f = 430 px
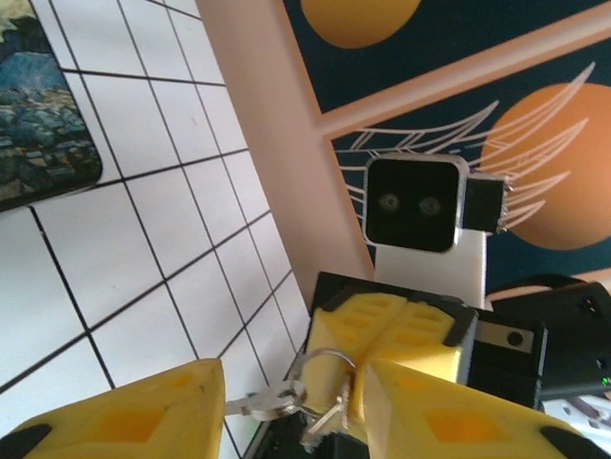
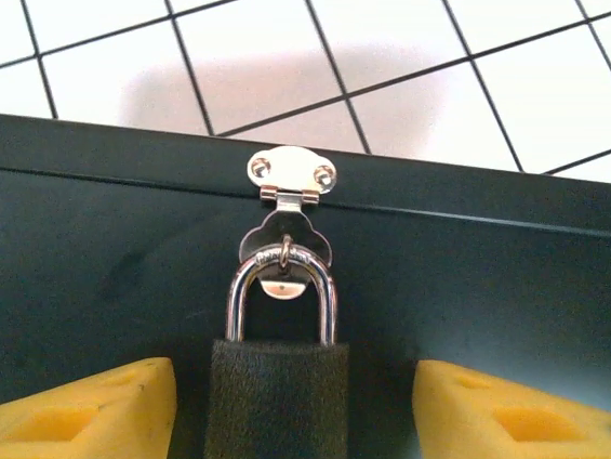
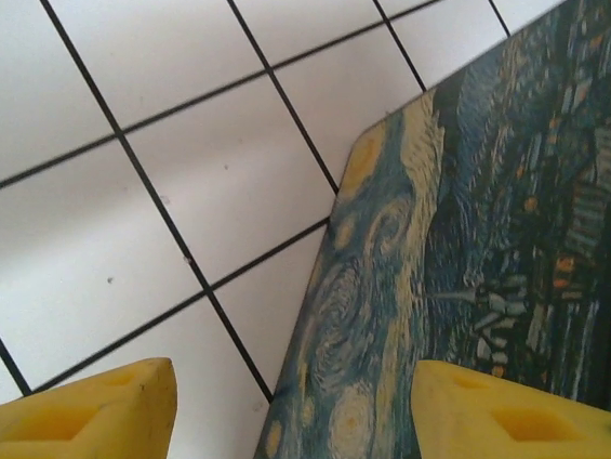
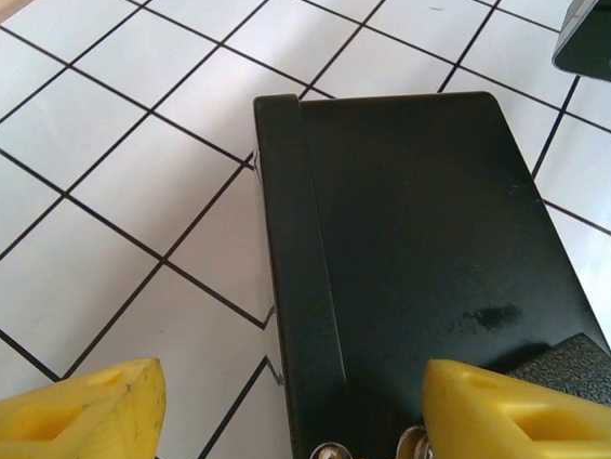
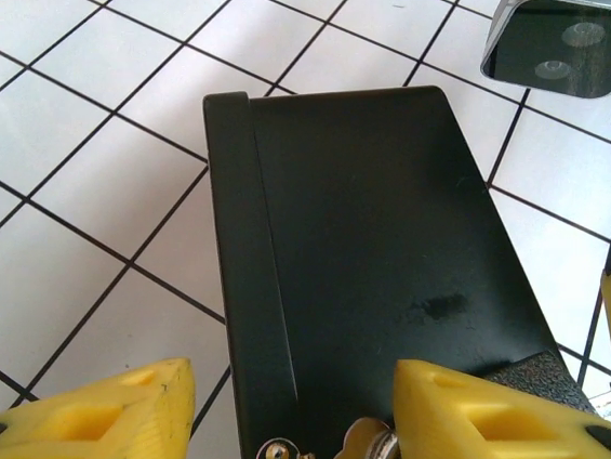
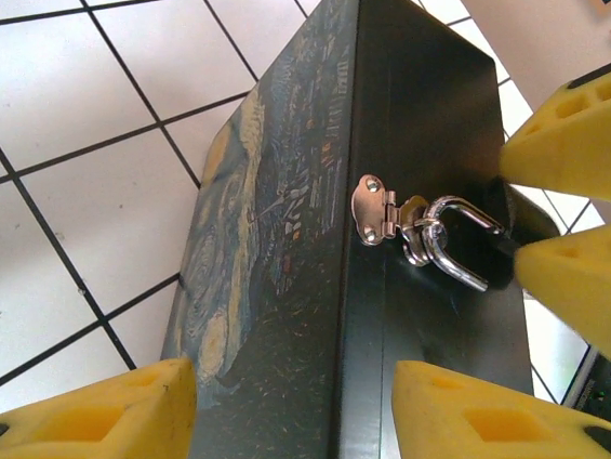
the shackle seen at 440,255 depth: 13.0 cm
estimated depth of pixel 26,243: 23.5 cm
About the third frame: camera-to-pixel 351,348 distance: 18.6 cm
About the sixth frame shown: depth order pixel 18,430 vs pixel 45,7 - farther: pixel 45,7
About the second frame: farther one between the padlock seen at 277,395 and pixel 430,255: pixel 430,255
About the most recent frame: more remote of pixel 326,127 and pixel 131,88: pixel 131,88
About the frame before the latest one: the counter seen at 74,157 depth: 33.1 cm
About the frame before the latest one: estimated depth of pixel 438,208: 13.1 cm
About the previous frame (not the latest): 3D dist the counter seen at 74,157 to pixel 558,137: 40.8 cm
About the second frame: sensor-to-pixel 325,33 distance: 31.5 cm
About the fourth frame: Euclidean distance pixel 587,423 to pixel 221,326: 24.1 cm
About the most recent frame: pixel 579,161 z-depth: 15.3 cm
